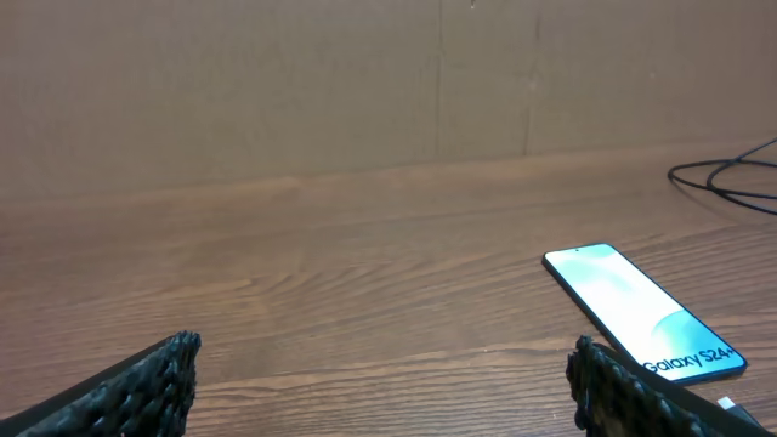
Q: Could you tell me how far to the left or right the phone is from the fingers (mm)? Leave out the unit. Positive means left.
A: -200
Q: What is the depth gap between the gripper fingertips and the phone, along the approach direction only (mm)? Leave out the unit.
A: 171
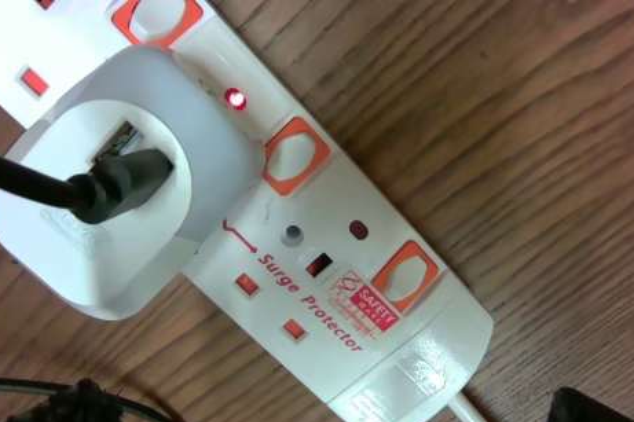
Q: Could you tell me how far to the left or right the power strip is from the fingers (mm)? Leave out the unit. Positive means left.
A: 5
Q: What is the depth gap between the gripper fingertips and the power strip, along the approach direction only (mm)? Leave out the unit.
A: 57
